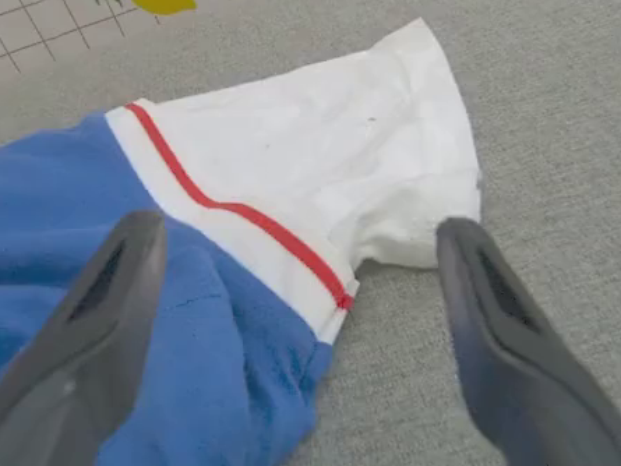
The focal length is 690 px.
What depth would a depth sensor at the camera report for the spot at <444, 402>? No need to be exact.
0.17 m

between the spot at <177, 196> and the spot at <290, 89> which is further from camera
The spot at <290, 89>

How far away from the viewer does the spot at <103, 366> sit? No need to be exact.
0.08 m

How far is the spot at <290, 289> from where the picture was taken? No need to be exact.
0.19 m

